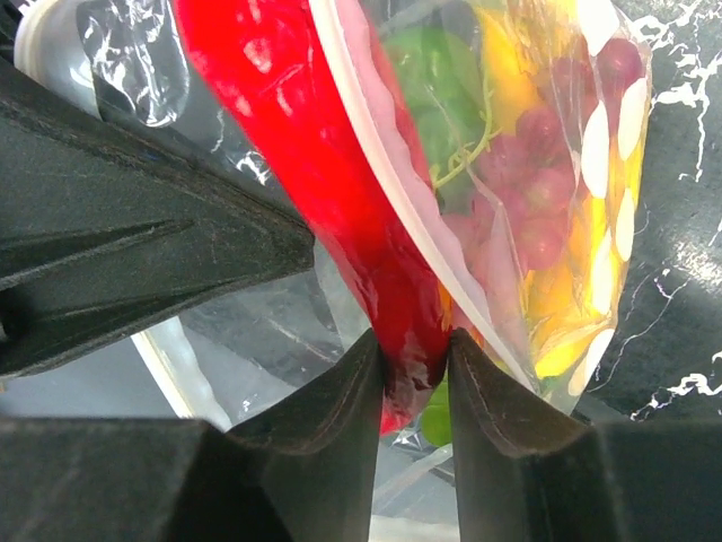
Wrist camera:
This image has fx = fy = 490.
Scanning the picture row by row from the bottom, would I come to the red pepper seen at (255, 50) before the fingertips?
No.
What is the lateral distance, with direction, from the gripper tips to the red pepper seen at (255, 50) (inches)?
It's 1.2 in to the left.
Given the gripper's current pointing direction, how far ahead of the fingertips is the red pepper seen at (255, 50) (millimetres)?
I'd say 17 mm.
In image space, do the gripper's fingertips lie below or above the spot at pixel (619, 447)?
In the frame, the gripper's fingertips are above the spot at pixel (619, 447).
